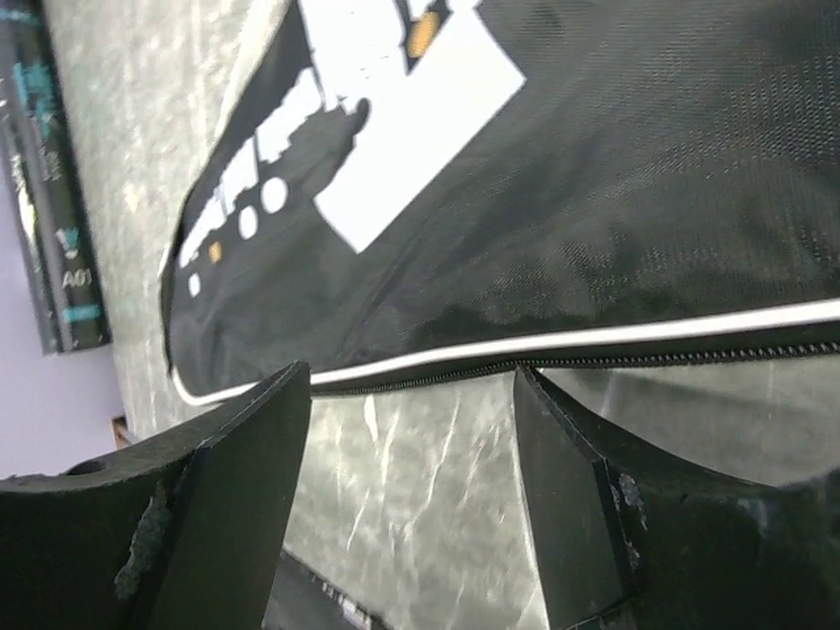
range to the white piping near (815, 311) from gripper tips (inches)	3.8
